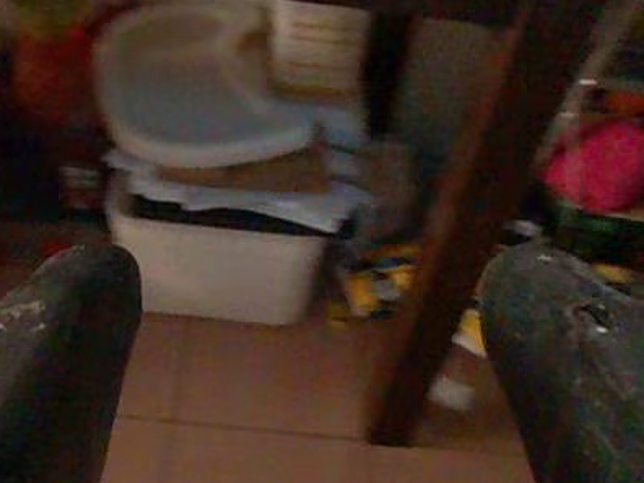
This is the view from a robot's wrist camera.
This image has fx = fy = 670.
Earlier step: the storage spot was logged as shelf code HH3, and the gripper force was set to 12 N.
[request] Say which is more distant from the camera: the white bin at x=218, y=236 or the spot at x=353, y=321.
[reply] spot at x=353, y=321
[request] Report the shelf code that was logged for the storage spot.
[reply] The logged shelf code was HH3.
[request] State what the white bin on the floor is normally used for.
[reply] Holding or storing things
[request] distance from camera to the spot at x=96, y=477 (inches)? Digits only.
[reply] 3.0
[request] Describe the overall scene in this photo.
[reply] A dim, blurry view shows a cluttered storage area on a tiled floor, with a dark wooden post slanting down on the right. Pale containers and other items are stacked on the left, and yellow and bright pink things are visible further right. Two dark gripper fingers reach in from the lower left and lower right.
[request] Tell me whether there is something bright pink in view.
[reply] Yes, there is a bright pink object on the right side.
